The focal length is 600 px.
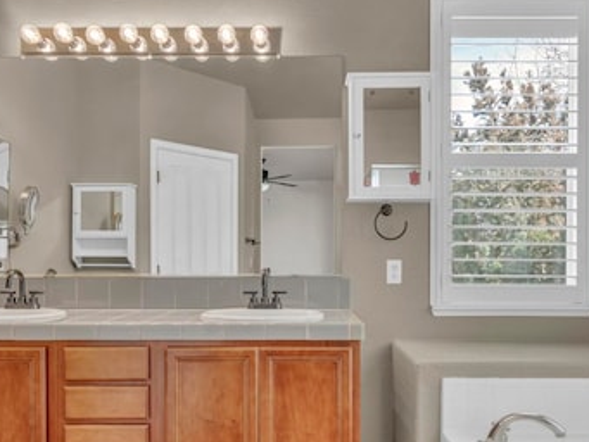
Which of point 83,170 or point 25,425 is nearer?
point 25,425

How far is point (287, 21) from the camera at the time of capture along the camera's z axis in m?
3.07

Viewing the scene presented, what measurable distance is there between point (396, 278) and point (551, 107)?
1.11m

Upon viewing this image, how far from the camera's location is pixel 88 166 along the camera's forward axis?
3.00 metres

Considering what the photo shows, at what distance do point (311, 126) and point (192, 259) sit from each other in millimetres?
863

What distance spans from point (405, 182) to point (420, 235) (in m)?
0.28

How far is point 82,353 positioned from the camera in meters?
2.36

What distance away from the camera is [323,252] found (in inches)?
116

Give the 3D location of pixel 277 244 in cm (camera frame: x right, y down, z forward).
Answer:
(-8, 12, 294)

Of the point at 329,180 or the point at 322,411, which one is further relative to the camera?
the point at 329,180

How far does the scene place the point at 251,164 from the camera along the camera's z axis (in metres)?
2.94

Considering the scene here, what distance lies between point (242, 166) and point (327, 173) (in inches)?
16.1

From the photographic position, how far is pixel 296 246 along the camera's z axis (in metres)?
2.95

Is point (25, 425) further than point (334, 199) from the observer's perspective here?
No

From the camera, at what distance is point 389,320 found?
2908 mm

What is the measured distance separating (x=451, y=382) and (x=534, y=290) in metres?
0.92

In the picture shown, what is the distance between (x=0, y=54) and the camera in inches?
124

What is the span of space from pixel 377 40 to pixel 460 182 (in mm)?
805

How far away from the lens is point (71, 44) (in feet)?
10.1

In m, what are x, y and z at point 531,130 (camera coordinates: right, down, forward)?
(1.14, -0.43, 2.88)

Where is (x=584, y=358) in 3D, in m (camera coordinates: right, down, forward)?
(1.17, 0.55, 2.32)
